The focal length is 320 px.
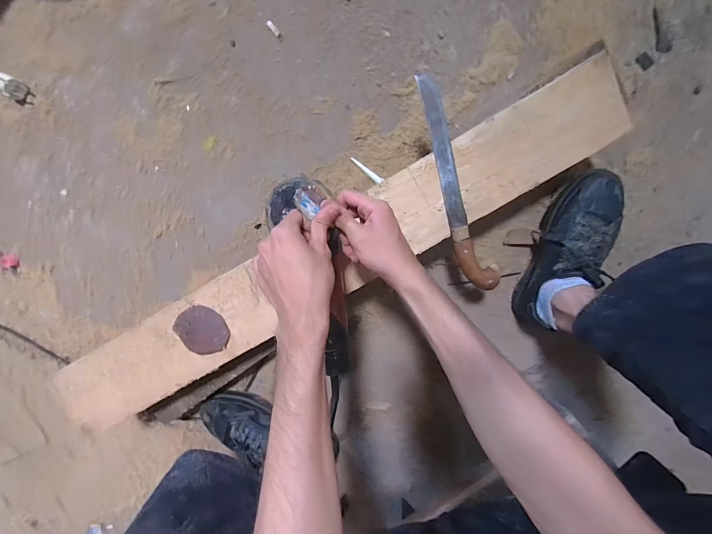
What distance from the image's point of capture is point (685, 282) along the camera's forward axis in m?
0.351

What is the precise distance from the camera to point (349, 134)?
58.7 centimetres

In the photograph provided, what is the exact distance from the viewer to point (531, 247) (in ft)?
1.940

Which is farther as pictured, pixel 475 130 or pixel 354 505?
pixel 354 505

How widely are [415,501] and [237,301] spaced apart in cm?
54.6

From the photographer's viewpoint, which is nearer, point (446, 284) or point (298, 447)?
point (298, 447)

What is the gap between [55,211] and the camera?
2.043 feet

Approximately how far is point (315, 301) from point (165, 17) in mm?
626

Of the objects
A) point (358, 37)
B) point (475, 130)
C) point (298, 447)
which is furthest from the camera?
point (358, 37)

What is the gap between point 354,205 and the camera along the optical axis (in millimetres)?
371

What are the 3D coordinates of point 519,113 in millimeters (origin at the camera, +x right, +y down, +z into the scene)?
(236, -221, 465)

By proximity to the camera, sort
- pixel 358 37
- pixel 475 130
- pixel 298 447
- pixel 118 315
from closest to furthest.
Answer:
pixel 298 447 < pixel 475 130 < pixel 358 37 < pixel 118 315

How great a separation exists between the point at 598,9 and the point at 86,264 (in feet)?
3.410

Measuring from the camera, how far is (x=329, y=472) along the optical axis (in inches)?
10.56

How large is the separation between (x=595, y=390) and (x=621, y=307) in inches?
13.76

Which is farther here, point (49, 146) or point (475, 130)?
point (49, 146)

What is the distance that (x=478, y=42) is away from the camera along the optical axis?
0.564 meters

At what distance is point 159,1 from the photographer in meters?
0.572

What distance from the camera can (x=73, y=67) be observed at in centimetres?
58.9

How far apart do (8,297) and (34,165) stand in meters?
0.281

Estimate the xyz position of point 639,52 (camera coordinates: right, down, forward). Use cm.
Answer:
(49.7, -37.6, 56.4)

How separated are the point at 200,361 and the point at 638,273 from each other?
2.046 ft

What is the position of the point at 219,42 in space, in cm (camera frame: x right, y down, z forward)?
(-24.5, -40.2, 57.6)
